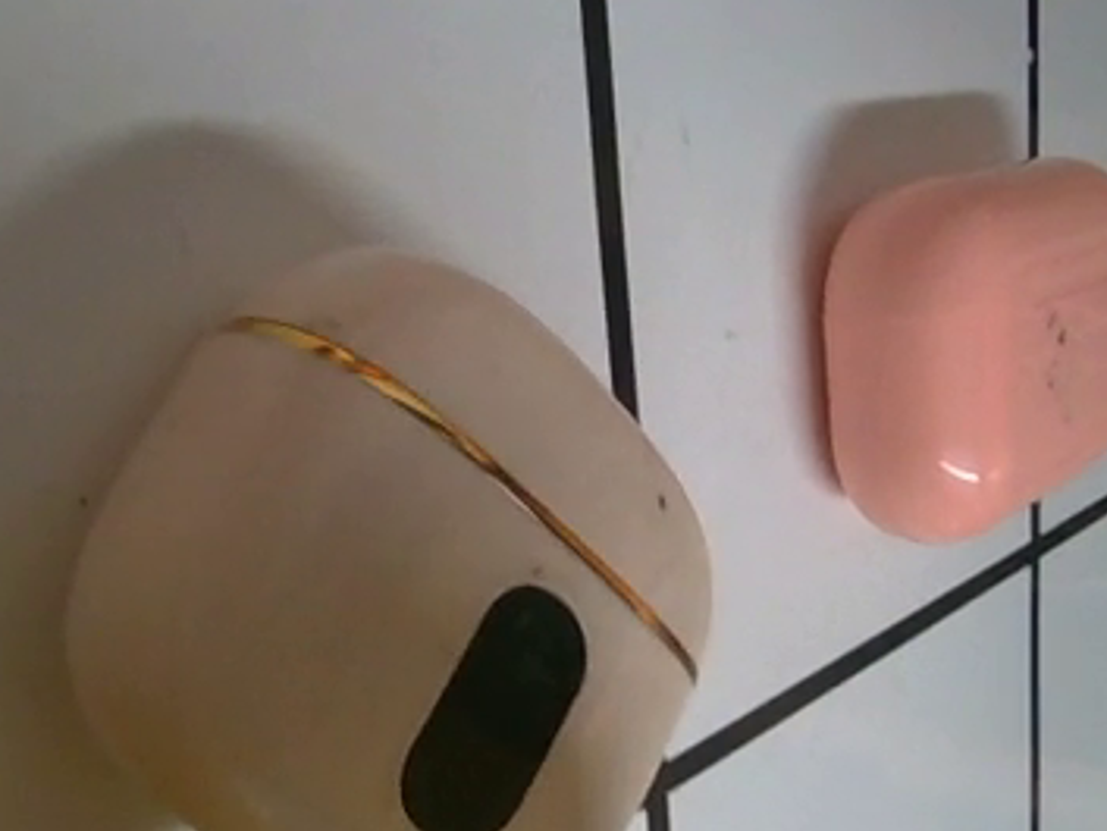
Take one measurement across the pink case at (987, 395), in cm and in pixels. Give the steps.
Actual span ≈ 4.1 cm
Opposite edges: (975, 177), (995, 521)
Span in the image = √((995 − 975)² + (521 − 177)²) = 345 px
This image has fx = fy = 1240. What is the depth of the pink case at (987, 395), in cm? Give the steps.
Distance = focal length × actual span ÷ span in the image = 1240 × 4.1 ÷ 345 = 14.7 cm
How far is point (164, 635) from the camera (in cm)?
7.8
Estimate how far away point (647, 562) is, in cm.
9.7
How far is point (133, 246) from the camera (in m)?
0.090
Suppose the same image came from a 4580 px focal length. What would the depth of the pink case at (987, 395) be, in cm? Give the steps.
Distance = focal length × actual span ÷ span in the image = 4580 × 4.1 ÷ 345 = 54.4 cm
